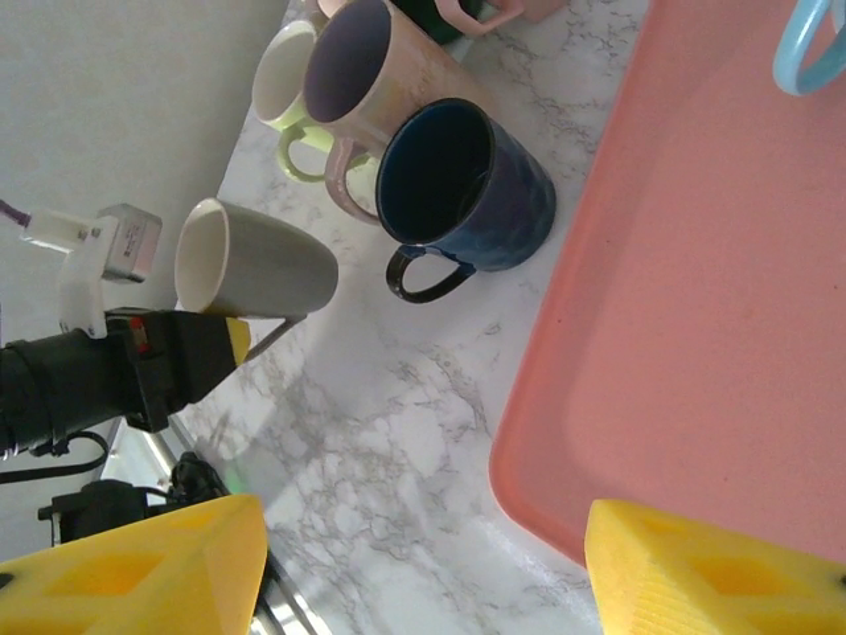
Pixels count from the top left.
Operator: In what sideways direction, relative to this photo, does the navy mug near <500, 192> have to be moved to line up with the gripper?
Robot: left
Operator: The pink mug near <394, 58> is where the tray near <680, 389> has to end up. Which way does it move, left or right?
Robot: left
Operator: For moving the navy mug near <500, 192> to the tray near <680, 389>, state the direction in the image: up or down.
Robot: down
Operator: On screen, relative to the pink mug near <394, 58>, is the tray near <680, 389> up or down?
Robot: down
